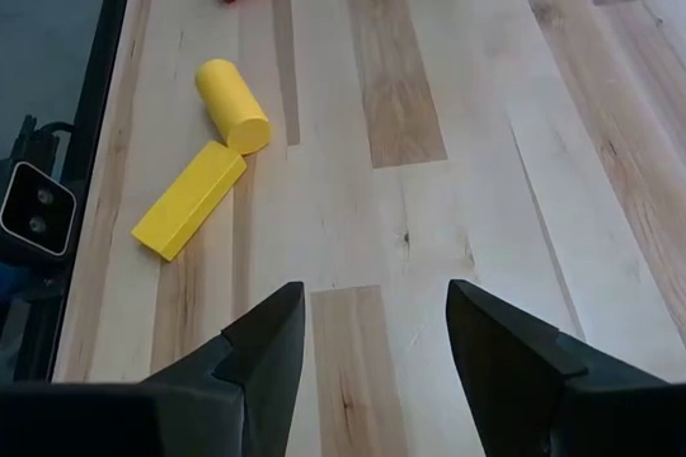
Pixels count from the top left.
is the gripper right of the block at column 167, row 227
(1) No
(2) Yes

2

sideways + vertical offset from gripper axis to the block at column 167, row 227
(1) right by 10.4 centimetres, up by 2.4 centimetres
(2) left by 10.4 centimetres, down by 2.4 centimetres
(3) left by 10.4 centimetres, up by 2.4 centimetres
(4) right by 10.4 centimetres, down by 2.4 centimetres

2

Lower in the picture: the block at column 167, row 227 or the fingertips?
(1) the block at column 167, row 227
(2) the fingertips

2

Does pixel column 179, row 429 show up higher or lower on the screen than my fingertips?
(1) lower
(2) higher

1

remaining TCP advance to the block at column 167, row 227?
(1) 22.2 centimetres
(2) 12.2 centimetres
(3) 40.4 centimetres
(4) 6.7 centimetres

2

